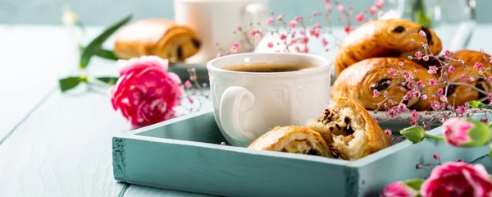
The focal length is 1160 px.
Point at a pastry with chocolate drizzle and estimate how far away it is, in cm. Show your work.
Location: (379, 81)
Opposite edges: (334, 81), (436, 87)
Apparent span = √((436 − 334)² + (87 − 81)²) = 102 px
Real span ≈ 8.3 cm
Depth = focal length × real span / apparent span = 1160 × 8.3 / 102 = 94.4 cm
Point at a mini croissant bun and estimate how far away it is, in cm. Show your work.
Location: (157, 40)
Opposite edges: (116, 39), (200, 41)
Apparent span = √((200 − 116)² + (41 − 39)²) = 84 px
Real span ≈ 9.4 cm
Depth = focal length × real span / apparent span = 1160 × 9.4 / 84 = 129.8 cm
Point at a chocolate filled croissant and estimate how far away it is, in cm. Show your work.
Location: (384, 42)
Opposite edges: (339, 50), (435, 33)
Apparent span = √((435 − 339)² + (50 − 33)²) = 97 px
Real span ≈ 8.2 cm
Depth = focal length × real span / apparent span = 1160 × 8.2 / 97 = 98.1 cm
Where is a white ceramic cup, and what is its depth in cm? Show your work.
Location: (266, 93)
Opposite edges: (213, 105), (328, 82)
Apparent span = √((328 − 213)² + (105 − 82)²) = 117 px
Real span ≈ 8.8 cm
Depth = focal length × real span / apparent span = 1160 × 8.8 / 117 = 87.2 cm
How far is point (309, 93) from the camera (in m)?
0.881
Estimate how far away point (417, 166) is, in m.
0.816
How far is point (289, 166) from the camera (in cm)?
78.6
